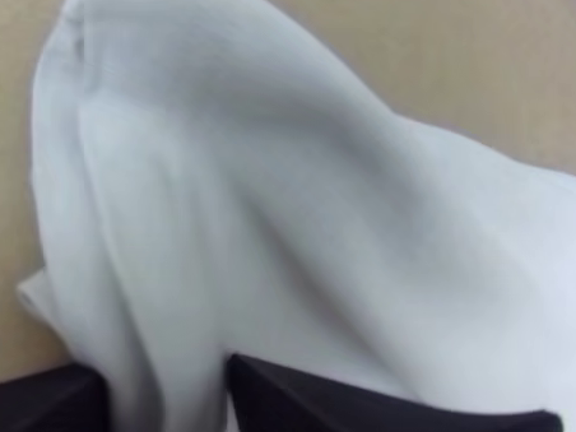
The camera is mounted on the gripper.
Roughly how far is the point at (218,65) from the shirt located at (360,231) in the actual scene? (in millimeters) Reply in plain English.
It comes to 57 millimeters.
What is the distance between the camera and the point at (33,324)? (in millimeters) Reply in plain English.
85 millimeters or so.
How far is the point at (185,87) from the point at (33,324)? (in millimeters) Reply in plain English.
It's about 66 millimeters.
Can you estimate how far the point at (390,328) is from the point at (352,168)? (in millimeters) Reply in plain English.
roughly 47 millimeters
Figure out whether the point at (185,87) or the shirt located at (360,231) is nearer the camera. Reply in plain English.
Going with the point at (185,87).
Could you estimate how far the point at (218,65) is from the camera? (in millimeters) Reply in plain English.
Depth: 102 millimeters.
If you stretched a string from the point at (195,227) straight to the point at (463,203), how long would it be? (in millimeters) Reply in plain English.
I get 92 millimeters.
